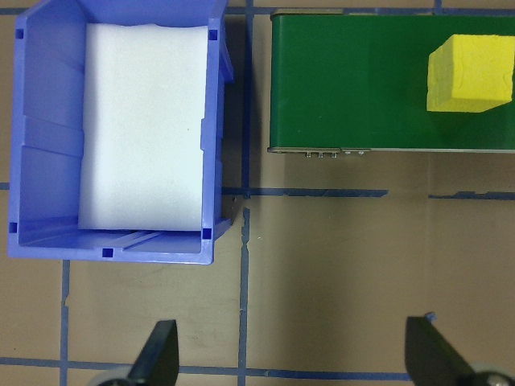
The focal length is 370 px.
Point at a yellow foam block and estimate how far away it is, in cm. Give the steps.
Pixel: (471, 67)
Edge pixels: (469, 111), (472, 35)
Size in pixels = √((472 − 469)² + (111 − 35)²) = 76 px
Actual size ≈ 7.4 cm
Distance = focal length × actual size ÷ size in pixels = 370 × 7.4 ÷ 76 = 36.0 cm
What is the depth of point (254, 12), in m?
0.488
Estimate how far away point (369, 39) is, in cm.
41.4
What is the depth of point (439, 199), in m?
0.479
